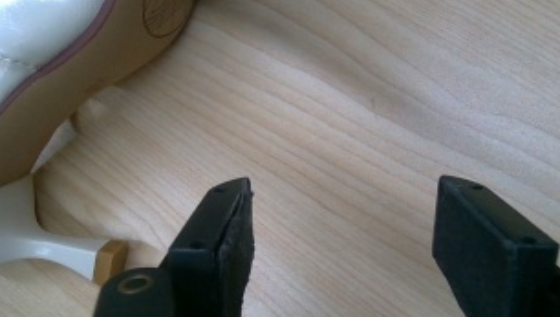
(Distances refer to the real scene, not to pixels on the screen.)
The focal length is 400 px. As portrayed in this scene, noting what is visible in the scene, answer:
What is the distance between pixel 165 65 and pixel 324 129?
78 mm

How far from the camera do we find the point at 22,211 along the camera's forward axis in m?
0.165

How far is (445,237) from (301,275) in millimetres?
80

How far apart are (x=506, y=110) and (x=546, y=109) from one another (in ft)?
0.052

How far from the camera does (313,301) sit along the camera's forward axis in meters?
0.157

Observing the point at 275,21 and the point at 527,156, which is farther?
the point at 275,21

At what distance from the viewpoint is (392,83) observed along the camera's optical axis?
16.6 centimetres

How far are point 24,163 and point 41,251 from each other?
0.035 m

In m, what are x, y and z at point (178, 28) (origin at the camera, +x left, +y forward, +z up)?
(0.041, 0.170, 0.053)

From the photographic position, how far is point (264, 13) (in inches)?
7.12

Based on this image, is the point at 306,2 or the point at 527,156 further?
the point at 306,2

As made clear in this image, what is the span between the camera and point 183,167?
0.175 metres

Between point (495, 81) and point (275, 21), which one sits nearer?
point (495, 81)

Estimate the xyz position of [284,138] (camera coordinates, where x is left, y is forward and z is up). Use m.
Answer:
(-0.002, 0.170, 0.008)

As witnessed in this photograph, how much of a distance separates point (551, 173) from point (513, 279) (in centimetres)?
10.9

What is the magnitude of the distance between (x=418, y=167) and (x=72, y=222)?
15.0 cm

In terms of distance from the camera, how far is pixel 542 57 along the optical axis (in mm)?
157

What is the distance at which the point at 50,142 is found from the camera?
0.616 ft

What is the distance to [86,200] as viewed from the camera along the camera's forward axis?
181 mm

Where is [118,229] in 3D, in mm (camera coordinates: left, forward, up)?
(69, 176, -31)

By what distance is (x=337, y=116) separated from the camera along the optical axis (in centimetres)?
16.8
